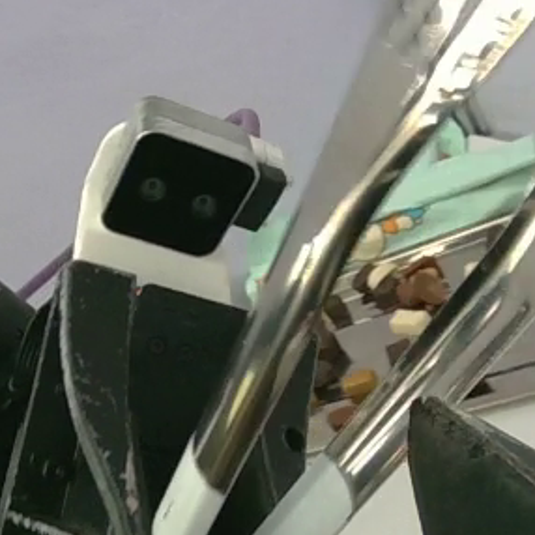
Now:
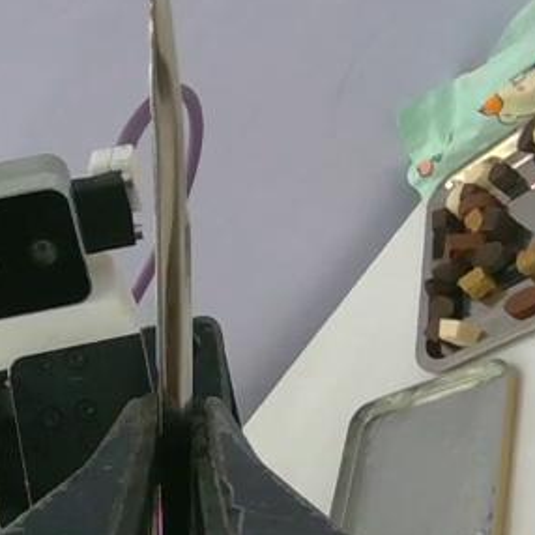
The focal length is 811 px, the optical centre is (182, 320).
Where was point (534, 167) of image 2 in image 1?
[361, 305]
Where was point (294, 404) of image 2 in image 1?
hidden
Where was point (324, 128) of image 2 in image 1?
hidden
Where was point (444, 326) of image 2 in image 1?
hidden
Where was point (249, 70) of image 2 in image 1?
hidden
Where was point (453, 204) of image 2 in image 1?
hidden
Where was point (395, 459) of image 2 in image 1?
out of view
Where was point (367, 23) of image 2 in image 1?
hidden
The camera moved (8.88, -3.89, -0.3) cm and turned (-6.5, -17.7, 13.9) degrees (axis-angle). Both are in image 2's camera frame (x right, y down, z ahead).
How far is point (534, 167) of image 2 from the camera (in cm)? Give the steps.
Match in image 1: (361, 305)
Lens distortion: small
With the camera's turn undone = (361, 305) rotated by (6.5, 17.7, -13.9) degrees = (632, 122)
Disparity in x = 632 - 534 = 98 px
Pixels from centre = 632 - 182 = 450 px
Depth = (focal length * move right - pixels from centre * move ahead) / disparity = (811 * 8.88 - 450 * (-0.3)) / 98 = (7201.68 - (-135)) / 98 = 7336.68 / 98 = 74.9 cm
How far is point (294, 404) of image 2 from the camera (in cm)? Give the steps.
Match in image 1: hidden, so can't triangulate
Depth: about 89.9 cm
